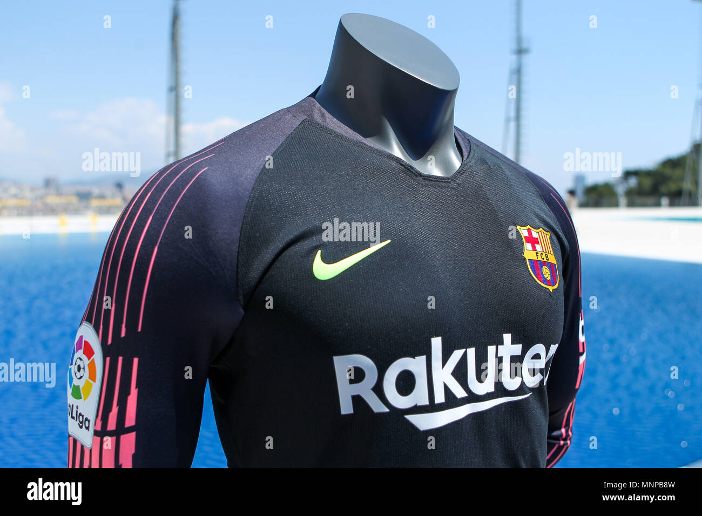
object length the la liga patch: 3.8 inches
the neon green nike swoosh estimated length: 2.5 inches
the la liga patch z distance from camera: 26.2 inches
